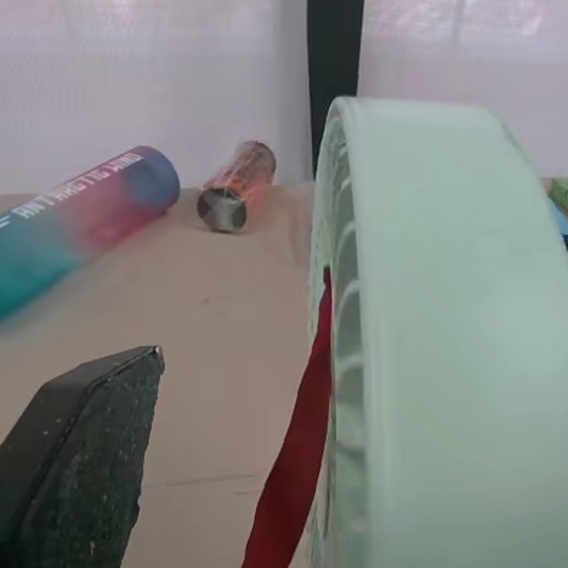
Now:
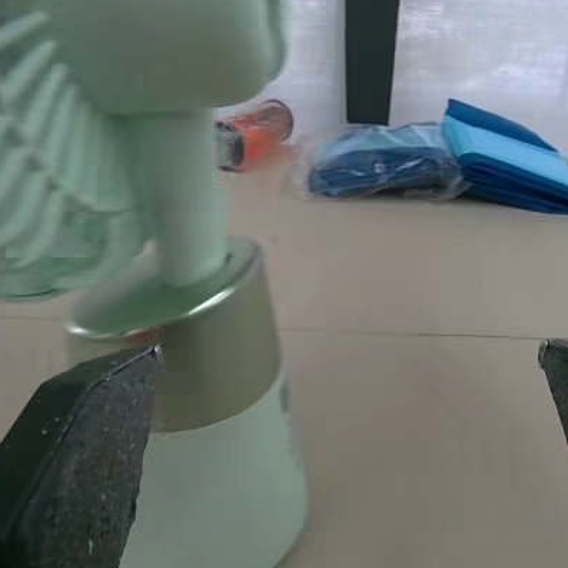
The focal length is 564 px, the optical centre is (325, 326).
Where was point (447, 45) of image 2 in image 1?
[409, 62]
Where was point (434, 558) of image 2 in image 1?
out of view
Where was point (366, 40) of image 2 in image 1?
[333, 64]
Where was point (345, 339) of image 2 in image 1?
hidden
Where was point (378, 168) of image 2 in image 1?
hidden
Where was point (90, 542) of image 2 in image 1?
on the gripper
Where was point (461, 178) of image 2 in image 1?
hidden
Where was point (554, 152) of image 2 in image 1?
hidden
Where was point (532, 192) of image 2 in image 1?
hidden
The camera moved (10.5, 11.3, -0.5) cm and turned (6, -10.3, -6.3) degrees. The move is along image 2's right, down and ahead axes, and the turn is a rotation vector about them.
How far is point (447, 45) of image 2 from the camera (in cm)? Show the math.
In image 1: (409, 62)
Lens distortion: small
With the camera's turn undone = (409, 62) rotated by (-6, 10.3, 6.3) degrees = (537, 137)
Disparity in y = 137 − 45 = 92 px
Pixels from centre = 137 − 326 = -189 px
Depth = (focal length × move down − pixels from centre × move ahead) ÷ disparity = (564 × 11.3 − (-189) × (-0.5)) ÷ 92 = (6373.2 − 94.5) ÷ 92 = 6278.7 ÷ 92 = 68.2 cm
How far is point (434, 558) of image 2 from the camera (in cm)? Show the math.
In image 1: out of view, so can't triangulate
Estimated depth ≈ 18.4 cm
